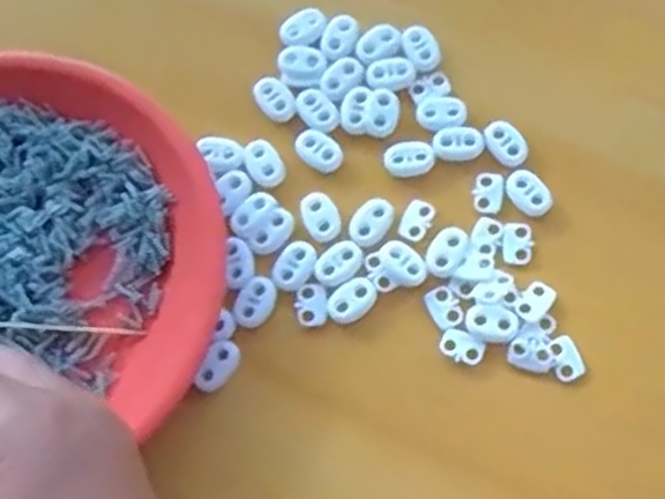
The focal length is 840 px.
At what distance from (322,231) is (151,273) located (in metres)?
0.075

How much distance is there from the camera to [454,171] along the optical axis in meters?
0.371

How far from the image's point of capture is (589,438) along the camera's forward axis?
0.327 metres

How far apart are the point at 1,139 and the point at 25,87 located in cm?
2.5

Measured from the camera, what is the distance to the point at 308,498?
13.02 inches

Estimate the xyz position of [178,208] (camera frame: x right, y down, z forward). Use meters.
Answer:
(-0.062, -0.017, 0.372)

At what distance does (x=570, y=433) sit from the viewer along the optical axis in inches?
12.98

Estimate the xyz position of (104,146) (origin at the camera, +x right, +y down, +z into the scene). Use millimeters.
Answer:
(-95, -44, 390)

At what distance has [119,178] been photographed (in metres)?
0.385

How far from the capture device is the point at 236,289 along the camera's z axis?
37.1cm

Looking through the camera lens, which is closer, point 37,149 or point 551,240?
point 551,240

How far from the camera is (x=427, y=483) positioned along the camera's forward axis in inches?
13.05

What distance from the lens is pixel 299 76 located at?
1.292ft

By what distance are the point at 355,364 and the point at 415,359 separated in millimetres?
25

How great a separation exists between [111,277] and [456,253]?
14.8cm

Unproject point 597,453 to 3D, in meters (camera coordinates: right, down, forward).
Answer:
(0.108, 0.083, 0.324)

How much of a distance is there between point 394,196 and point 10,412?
186 mm

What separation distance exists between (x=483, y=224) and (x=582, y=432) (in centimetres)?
9.8

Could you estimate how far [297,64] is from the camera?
0.395 metres
